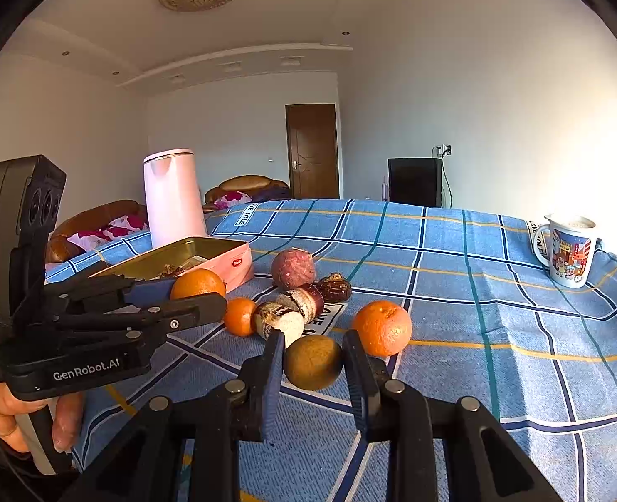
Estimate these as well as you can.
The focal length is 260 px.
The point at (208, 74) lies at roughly 3.30 metres from the camera.
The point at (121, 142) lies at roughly 2.96 metres from the camera.
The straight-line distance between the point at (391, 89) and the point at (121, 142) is 3.86 metres.
